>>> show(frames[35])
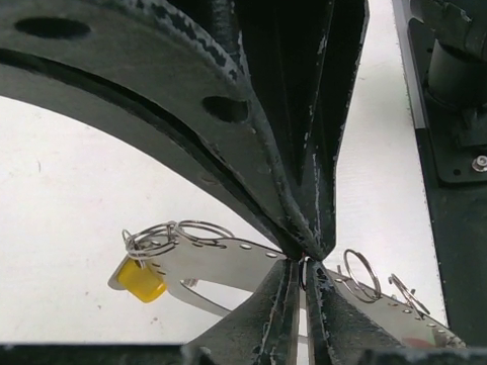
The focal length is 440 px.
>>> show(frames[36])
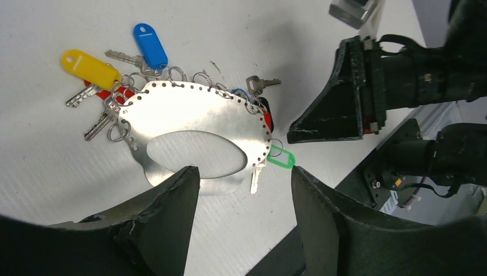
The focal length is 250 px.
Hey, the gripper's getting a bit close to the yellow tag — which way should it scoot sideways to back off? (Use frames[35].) Right
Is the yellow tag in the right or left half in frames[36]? Left
